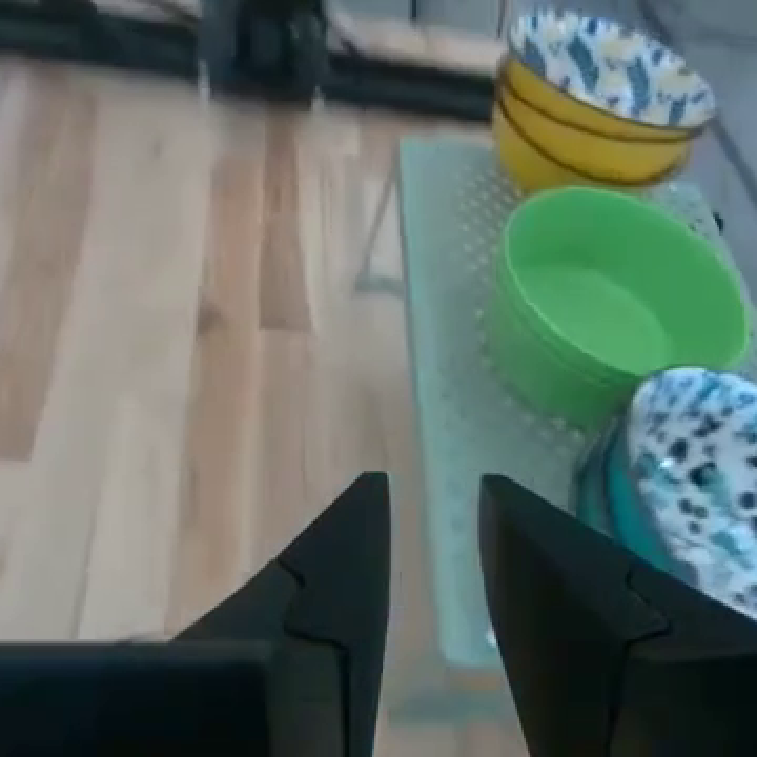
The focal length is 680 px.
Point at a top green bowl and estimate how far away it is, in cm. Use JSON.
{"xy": [621, 284], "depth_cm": 37.0}
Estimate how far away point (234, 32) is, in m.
0.618
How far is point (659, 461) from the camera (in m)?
0.244
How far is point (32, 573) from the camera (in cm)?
36.9
